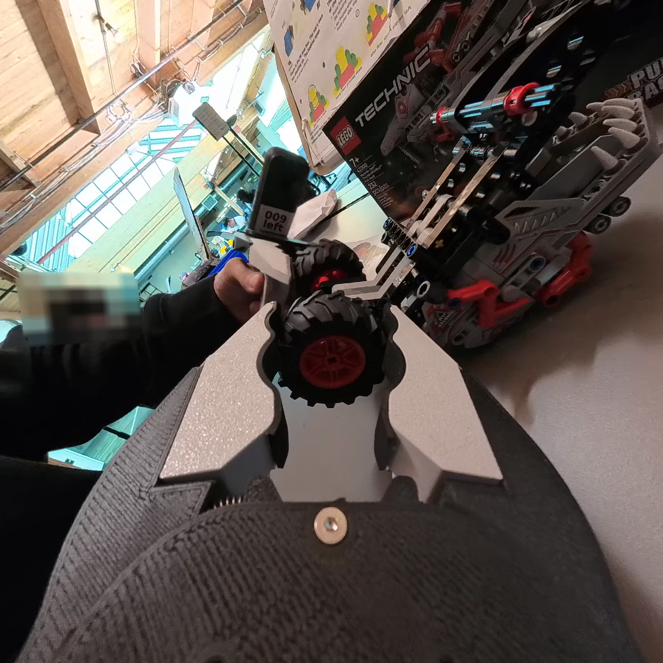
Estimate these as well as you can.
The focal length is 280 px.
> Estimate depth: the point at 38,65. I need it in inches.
120.3 in
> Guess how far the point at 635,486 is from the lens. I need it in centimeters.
9.0 cm
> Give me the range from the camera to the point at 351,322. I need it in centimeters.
11.5 cm
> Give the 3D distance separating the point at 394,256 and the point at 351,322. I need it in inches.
2.2 in
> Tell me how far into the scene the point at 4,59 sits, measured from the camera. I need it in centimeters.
275.6 cm
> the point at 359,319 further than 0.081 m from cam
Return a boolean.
true
